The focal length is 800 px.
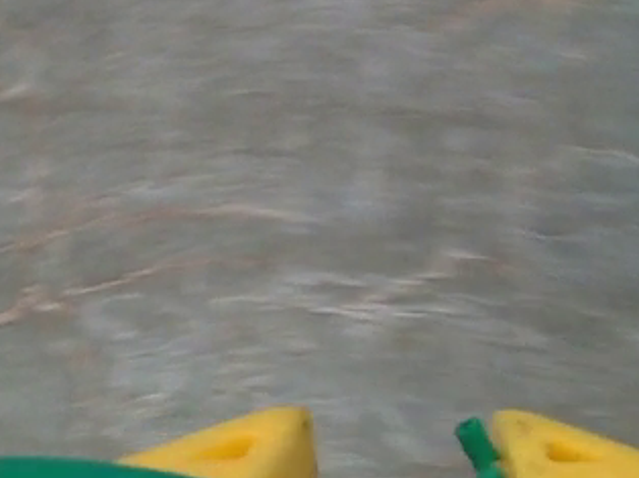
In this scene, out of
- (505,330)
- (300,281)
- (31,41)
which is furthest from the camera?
(31,41)

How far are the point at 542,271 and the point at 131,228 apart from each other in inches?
3.96

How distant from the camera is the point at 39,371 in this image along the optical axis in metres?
0.196

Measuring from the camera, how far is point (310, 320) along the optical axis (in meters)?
0.174

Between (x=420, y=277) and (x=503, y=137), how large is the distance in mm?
36

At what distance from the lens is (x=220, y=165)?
198mm

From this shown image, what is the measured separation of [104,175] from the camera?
0.690 ft

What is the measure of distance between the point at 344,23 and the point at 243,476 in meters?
0.144

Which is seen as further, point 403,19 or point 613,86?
point 403,19

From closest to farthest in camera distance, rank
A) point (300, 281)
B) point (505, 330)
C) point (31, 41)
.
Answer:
point (505, 330) → point (300, 281) → point (31, 41)

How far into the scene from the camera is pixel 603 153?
6.36 inches

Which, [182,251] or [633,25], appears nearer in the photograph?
[633,25]

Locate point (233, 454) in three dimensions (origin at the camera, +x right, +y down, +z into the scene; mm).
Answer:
(-9, 22, 85)

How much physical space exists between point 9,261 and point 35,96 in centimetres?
5.0

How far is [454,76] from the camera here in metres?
0.182

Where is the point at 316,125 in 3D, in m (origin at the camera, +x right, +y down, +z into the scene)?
(-0.001, -0.028, 0.192)

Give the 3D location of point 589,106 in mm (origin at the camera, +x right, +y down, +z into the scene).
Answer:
(59, -29, 166)

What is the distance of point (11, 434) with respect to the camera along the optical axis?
19.3 cm

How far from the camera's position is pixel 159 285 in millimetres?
192

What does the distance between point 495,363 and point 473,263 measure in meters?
0.021

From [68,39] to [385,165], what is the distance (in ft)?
0.366

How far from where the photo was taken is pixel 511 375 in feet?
0.505

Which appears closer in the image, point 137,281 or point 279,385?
point 279,385
